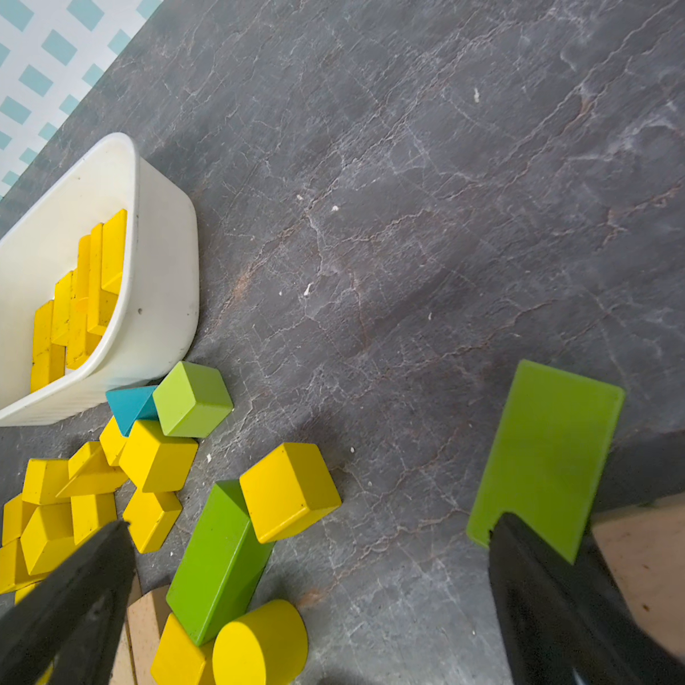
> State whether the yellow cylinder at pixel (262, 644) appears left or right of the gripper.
left
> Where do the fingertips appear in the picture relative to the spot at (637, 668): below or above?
above
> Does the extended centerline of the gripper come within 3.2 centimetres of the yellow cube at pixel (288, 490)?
no
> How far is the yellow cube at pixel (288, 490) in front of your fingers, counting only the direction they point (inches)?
2
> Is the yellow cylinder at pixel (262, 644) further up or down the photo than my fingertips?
down
